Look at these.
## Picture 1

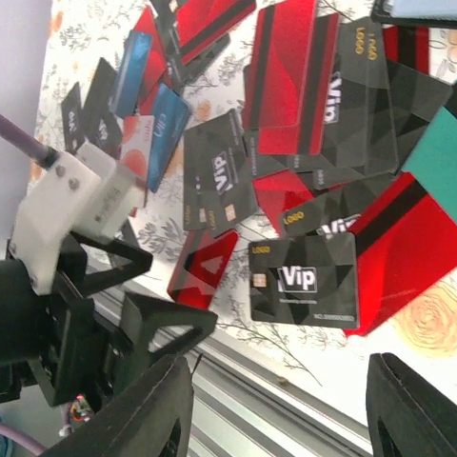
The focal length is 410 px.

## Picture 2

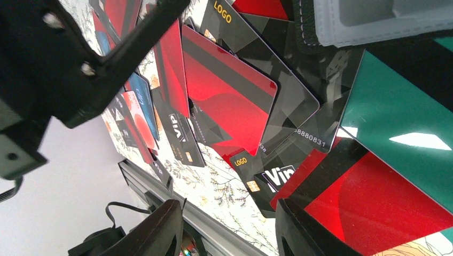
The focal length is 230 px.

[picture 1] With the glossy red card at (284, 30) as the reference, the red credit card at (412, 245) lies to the right in the picture.
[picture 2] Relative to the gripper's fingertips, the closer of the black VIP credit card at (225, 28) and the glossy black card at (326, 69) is the glossy black card.
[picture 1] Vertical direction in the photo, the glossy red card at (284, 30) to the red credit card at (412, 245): down.
